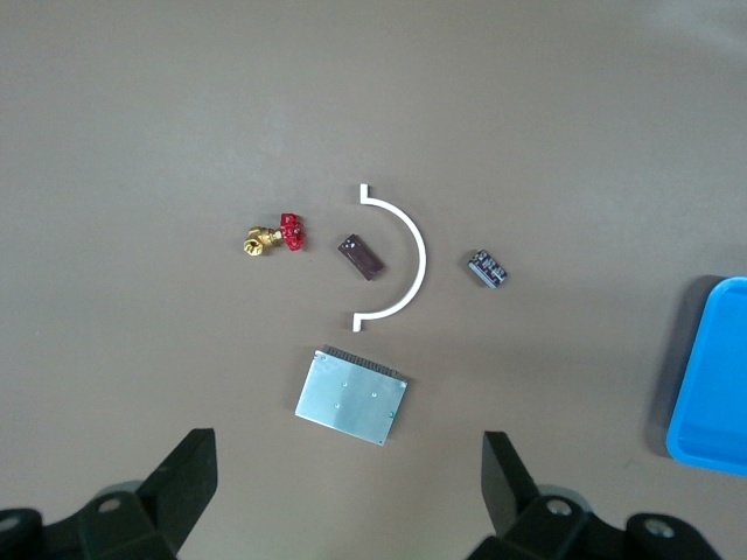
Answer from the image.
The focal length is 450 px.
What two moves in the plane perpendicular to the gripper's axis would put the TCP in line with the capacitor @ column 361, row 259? Left by 0.5 inches, up by 2.3 inches.
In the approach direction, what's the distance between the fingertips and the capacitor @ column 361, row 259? Approximately 17.4 inches.
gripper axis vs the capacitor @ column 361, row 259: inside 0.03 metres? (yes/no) No.
